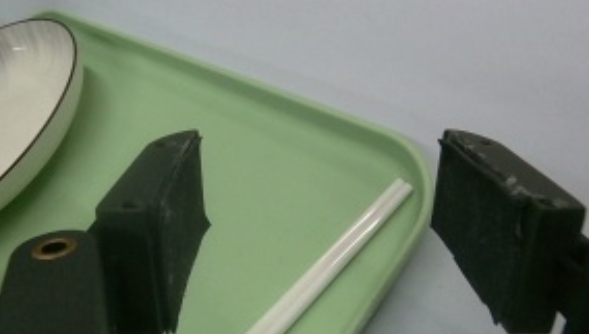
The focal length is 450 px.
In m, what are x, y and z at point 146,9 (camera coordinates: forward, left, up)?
(0.343, 0.112, 0.119)

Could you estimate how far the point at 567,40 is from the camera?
0.645 ft

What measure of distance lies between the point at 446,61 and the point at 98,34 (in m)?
0.250

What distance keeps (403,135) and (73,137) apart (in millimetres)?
199

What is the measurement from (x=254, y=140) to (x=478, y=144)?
0.137m

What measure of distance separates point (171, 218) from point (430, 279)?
0.108 meters

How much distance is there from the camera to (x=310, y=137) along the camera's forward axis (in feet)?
0.685

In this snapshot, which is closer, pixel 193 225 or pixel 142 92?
pixel 193 225

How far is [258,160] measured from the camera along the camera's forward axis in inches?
8.36

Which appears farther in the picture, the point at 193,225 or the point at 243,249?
the point at 243,249

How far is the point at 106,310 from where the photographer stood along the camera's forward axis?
2.35 inches

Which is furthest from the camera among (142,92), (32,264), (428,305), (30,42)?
(30,42)

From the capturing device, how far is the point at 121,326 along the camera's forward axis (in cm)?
7.7

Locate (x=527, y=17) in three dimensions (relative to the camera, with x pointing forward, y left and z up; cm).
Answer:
(21.1, -10.9, 7.0)

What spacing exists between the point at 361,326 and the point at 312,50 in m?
0.154

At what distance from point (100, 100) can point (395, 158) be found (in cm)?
19.9

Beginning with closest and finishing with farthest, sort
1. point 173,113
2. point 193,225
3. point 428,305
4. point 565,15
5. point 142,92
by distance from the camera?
point 193,225, point 428,305, point 565,15, point 173,113, point 142,92

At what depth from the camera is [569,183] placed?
0.161 m

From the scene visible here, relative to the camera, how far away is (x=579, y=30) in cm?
19.7

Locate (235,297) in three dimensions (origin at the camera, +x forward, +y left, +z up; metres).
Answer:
(0.175, 0.023, -0.051)

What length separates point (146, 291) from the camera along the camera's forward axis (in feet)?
0.248

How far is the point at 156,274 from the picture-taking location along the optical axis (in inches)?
2.97

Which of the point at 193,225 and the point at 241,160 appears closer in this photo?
the point at 193,225
